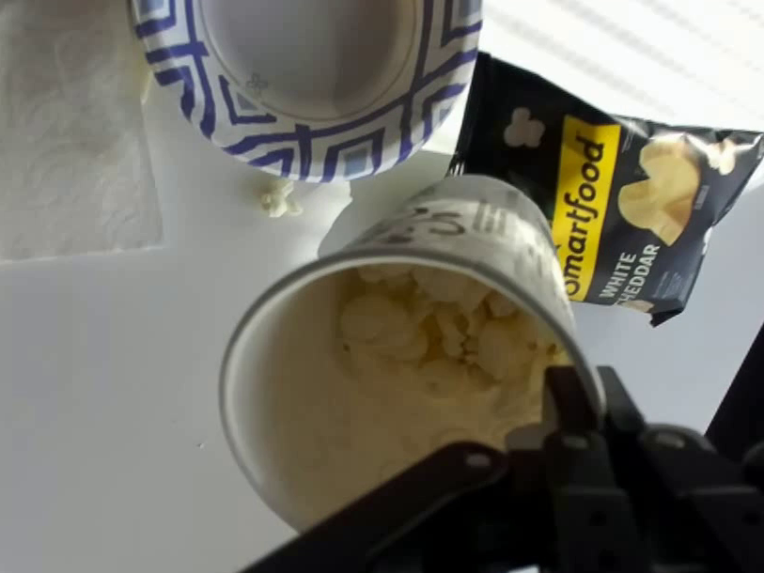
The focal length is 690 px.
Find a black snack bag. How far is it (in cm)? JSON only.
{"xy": [633, 181], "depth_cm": 34.7}
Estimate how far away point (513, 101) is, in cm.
33.1
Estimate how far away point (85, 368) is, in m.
0.348
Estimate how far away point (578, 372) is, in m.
0.146
